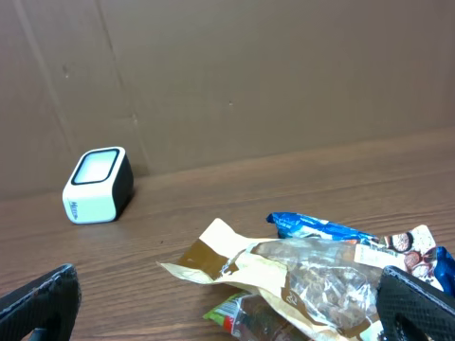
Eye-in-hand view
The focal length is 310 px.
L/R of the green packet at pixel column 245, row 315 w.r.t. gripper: Right
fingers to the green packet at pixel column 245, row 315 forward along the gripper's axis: 118 millimeters
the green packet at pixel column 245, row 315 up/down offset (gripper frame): Down by 156 millimeters
